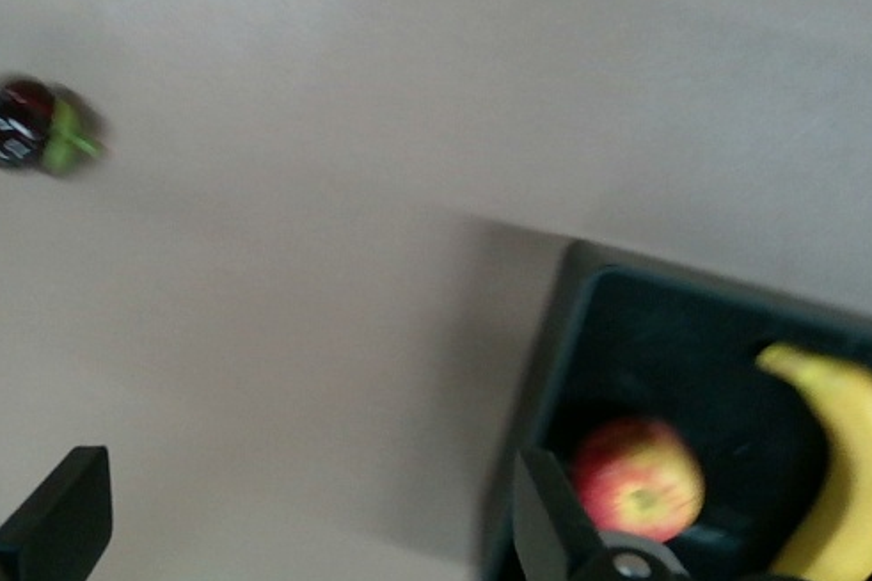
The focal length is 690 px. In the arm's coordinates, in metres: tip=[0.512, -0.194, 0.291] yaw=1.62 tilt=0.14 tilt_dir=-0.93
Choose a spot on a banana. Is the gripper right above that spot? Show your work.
Banana: pixel (856, 519)
Spot straight below the gripper: (393, 243)
Gap right in the image ≈ 0.283 m
Gap up in the image ≈ -0.165 m
Image right, in the arm's axes = (cos(yaw), sin(yaw)) = (cos(1.62), sin(1.62)) = (-0.049, 0.999)
Image up, in the arm's axes = (-sin(yaw), cos(yaw)) = (-0.999, -0.049)
Move = gap right × image right + gap up × image up = 0.283 × (-0.049, 0.999) + (-0.165) × (-0.999, -0.049) = (0.151, 0.291) m
New position = tip + move = (0.512, -0.194) + (0.151, 0.291) = (0.663, 0.097) m
Length of the move = √(0.151² + 0.291²) = 0.328 m
Lined up (within 0.02 m)? 0.328 ≥ 0.02, so no
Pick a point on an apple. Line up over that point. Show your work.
Apple: pixel (636, 475)
Spot straight below the gripper: (393, 243)
Gap right in the image ≈ 0.144 m
Gap up in the image ≈ -0.124 m
Image right, in the arm's axes = (cos(yaw), sin(yaw)) = (cos(1.62), sin(1.62)) = (-0.049, 0.999)
Image up, in the arm's axes = (-sin(yaw), cos(yaw)) = (-0.999, -0.049)
Move = gap right × image right + gap up × image up = 0.144 × (-0.049, 0.999) + (-0.124) × (-0.999, -0.049) = (0.117, 0.150) m
New position = tip + move = (0.512, -0.194) + (0.117, 0.150) = (0.629, -0.044) m
Length of the move = √(0.117² + 0.150²) = 0.190 m
Lined up already (within 0.02 m)? 0.190 ≥ 0.02, so no
